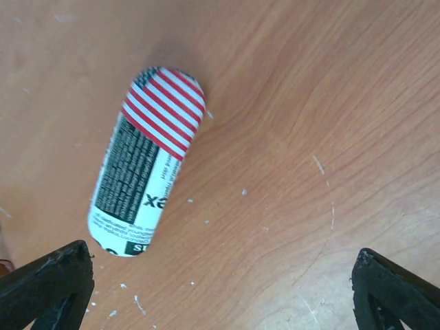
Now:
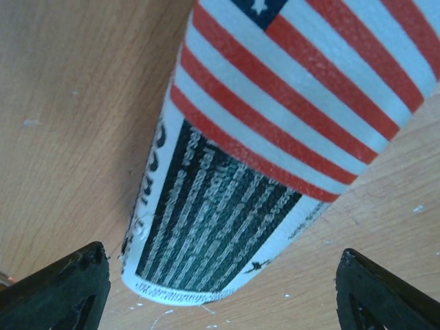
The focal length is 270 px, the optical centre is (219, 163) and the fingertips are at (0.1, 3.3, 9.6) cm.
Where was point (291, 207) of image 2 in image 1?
[156, 153]
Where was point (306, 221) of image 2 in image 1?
[166, 166]
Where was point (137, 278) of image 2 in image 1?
[94, 209]
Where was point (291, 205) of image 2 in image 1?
[156, 152]
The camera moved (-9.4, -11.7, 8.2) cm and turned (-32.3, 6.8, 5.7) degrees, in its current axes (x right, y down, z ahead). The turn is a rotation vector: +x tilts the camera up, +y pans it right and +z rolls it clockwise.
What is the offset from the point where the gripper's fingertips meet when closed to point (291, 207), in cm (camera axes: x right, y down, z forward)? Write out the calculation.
Match in image 1: (156, 153)
Lens distortion: small
Corrected for the turn = (156, 153) rotated by (32.3, -6.8, -5.7) degrees = (93, -15)
Parallax in y = -15 - 207 = -222 px
Pixels from centre = -15 - 163 = -178 px
Depth = (focal length · move down - pixels from centre · move ahead) / parallax = (270 · (-11.7) - (-178) · 8.2) / (-222) = (-3159 - (-1459.6)) / (-222) = -1699.4 / (-222) = 7.7 cm
Right of the camera = (x - centre x) · depth / focal length = (291 - 219) · 7.7 / 270 = 2.1 cm
Down from the camera = (y - centre y) · depth / focal length = (207 - 163) · 7.7 / 270 = 1.3 cm
From the fingertips = (right, down, depth) - fingertips = (2.1, 1.3, 7.7) - (0.1, 3.3, 9.6) = (2.0, -2.0, -1.9) cm
If I closed now, would that point be between the fingertips? no
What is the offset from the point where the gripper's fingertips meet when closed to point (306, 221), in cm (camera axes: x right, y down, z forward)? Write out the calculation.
Match in image 1: (166, 166)
Lens distortion: small
Corrected for the turn = (166, 166) rotated by (32.3, -6.8, -5.7) degrees = (111, 2)
Parallax in y = 2 - 221 = -219 px
Pixels from centre = 2 - 163 = -161 px
Depth = (focal length · move down - pixels from centre · move ahead) / parallax = (270 · (-11.7) - (-161) · 8.2) / (-219) = (-3159 - (-1320.2)) / (-219) = -1838.8 / (-219) = 8.4 cm
Right of the camera = (x - centre x) · depth / focal length = (306 - 219) · 8.4 / 270 = 2.7 cm
Down from the camera = (y - centre y) · depth / focal length = (221 - 163) · 8.4 / 270 = 1.8 cm
From the fingertips = (right, down, depth) - fingertips = (2.7, 1.8, 8.4) - (0.1, 3.3, 9.6) = (2.6, -1.5, -1.2) cm
If I closed now, would that point be between the fingertips? maybe
